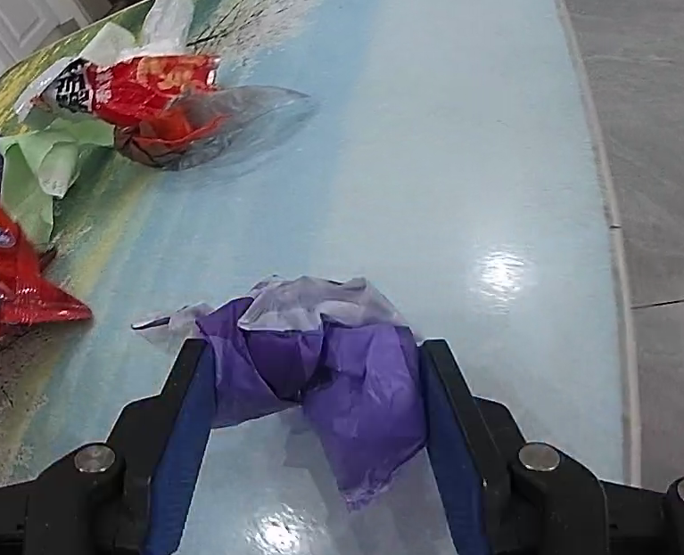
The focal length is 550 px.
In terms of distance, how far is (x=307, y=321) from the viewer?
0.115 m

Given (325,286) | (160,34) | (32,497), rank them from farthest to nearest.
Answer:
1. (160,34)
2. (325,286)
3. (32,497)

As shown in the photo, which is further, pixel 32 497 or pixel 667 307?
pixel 667 307

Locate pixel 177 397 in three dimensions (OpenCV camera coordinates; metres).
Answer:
(-0.030, 0.022, 0.096)

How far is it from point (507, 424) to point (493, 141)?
0.121m

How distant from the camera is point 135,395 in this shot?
0.177 meters

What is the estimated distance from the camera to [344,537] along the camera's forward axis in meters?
0.127

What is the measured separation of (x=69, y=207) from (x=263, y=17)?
0.167 m

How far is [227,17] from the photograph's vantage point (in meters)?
0.338

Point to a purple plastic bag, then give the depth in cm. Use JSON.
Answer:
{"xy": [325, 371], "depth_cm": 11.4}

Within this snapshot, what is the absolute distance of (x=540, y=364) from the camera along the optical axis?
13.4 cm

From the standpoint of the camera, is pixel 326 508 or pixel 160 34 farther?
pixel 160 34

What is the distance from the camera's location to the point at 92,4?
2.092 m

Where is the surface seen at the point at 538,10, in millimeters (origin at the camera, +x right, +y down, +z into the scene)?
(92, -120, 219)

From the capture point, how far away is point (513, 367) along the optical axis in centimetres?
13.7

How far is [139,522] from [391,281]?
112mm

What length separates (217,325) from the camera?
0.425 ft

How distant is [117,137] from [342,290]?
0.589ft
